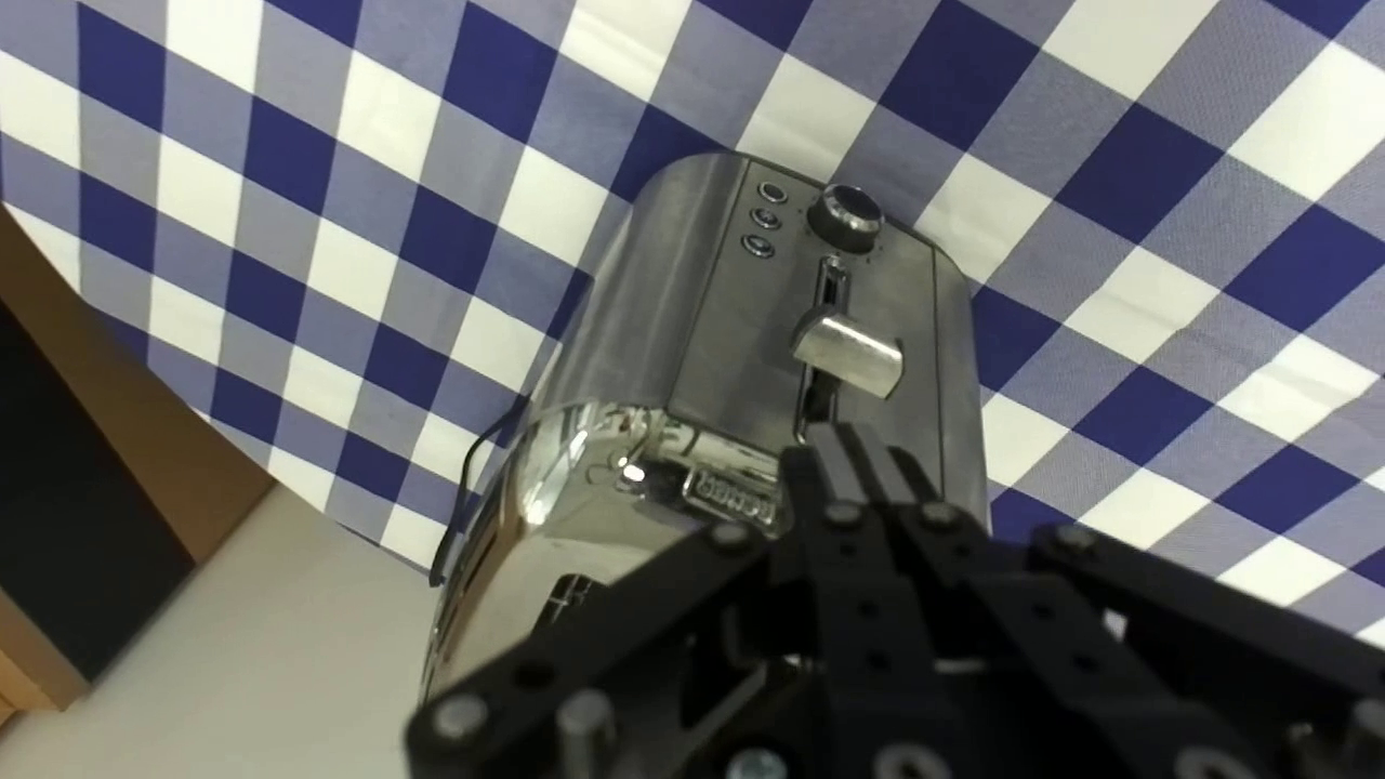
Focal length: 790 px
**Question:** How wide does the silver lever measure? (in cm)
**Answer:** 1.6 cm

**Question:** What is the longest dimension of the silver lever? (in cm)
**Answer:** 3.0 cm

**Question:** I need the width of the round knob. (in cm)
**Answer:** 2.6 cm

